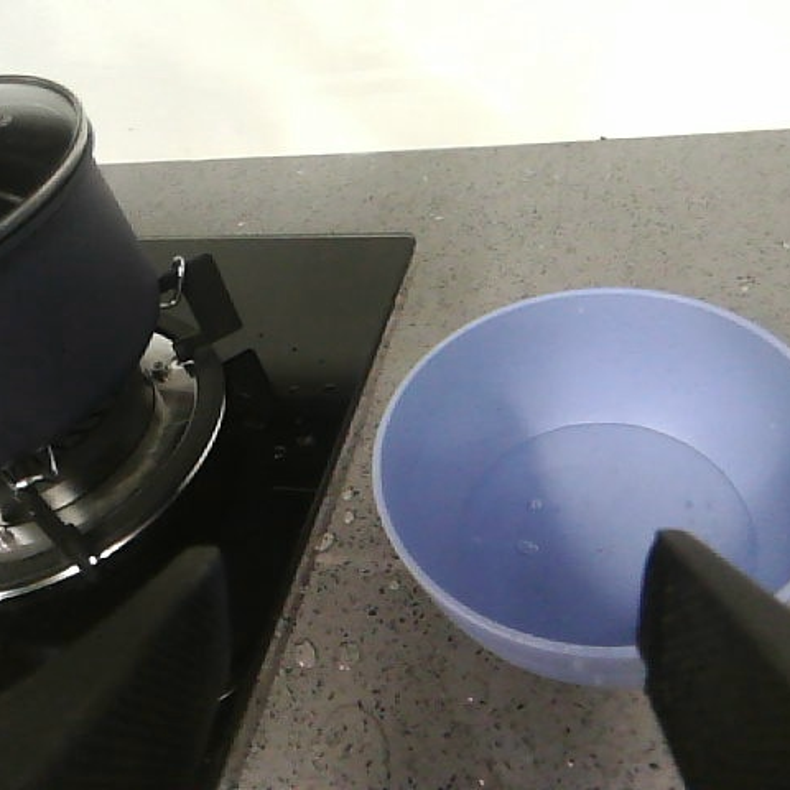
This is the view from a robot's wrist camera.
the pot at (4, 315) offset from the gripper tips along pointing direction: 6.6 inches
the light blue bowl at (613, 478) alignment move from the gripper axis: right 2.8 inches; down 3.1 inches
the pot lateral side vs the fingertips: left
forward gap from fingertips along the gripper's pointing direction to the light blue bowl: 7.3 inches
